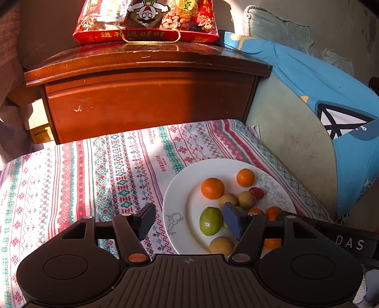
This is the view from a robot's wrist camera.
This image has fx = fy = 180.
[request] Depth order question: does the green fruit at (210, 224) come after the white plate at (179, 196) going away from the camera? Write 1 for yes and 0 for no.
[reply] 0
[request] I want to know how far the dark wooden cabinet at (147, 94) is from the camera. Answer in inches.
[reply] 11.9 inches
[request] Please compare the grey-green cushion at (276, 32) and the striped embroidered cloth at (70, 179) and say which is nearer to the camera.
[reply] the striped embroidered cloth
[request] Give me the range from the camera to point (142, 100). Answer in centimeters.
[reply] 30.6 centimeters
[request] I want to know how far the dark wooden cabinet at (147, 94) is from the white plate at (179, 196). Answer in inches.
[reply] 7.6 inches
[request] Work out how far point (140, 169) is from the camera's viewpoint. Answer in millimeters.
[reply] 274 millimeters
